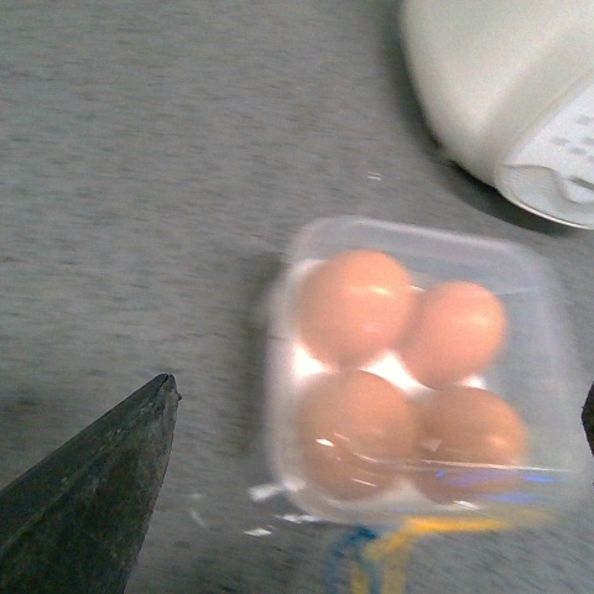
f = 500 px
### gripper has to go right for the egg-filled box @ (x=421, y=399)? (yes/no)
yes

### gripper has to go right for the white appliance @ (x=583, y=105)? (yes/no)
yes

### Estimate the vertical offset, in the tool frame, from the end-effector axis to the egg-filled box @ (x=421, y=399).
4.1 cm down

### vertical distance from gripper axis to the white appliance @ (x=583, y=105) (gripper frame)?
3.3 cm up

